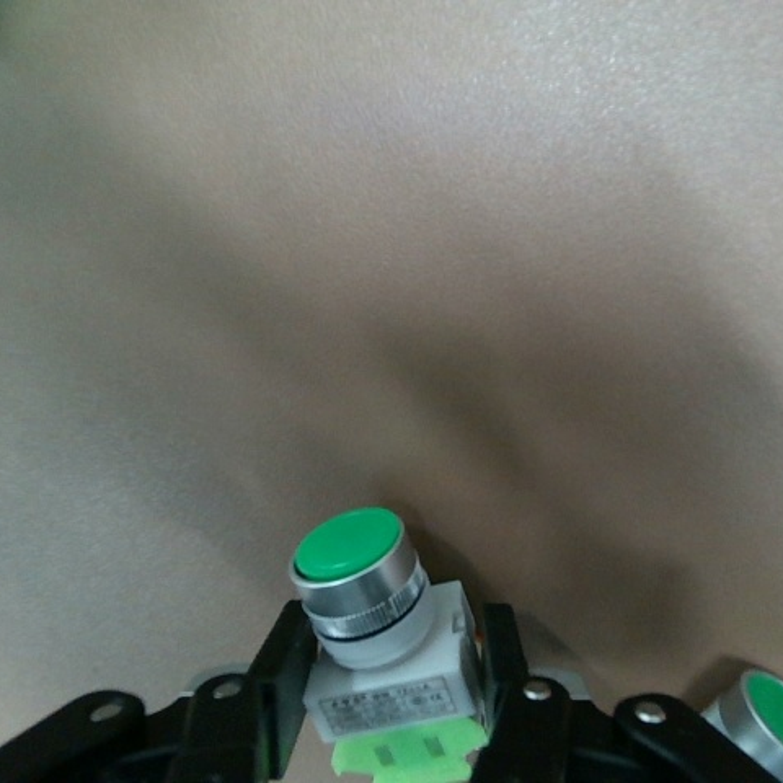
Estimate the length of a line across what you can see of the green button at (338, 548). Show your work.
Physical size ≈ 2.4 cm
Endpoints: (296, 570), (399, 519)
Apparent size = sqrt((399 - 296)^2 + (570 - 519)^2) = 115 px
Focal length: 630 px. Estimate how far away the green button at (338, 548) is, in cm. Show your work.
Distance = focal length * physical size / apparent size = 630 * 2.4 / 115 = 13.1 cm
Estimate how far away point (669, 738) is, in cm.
10.1
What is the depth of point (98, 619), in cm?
18.9
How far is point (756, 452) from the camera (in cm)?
13.8
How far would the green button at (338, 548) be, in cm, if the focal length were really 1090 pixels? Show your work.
Distance = focal length * physical size / apparent size = 1090 * 2.4 / 115 = 22.7 cm
